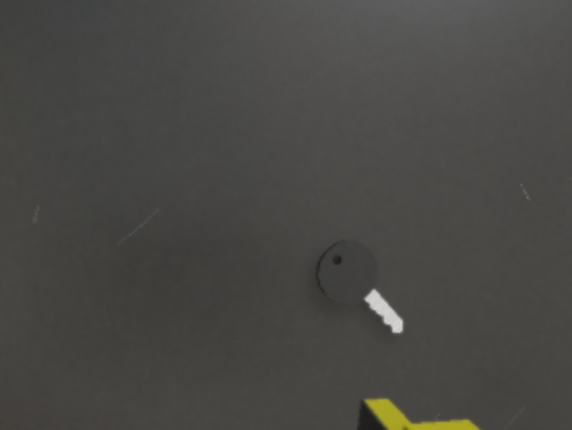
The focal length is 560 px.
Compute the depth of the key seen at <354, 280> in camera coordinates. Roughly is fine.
~23 cm.

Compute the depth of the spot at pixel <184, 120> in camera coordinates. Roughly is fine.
~22 cm.

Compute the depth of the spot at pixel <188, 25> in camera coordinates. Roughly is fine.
~22 cm.

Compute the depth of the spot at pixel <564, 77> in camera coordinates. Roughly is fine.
~25 cm.

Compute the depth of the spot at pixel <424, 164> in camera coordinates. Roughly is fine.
~24 cm.

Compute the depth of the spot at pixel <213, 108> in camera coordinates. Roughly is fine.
~22 cm.

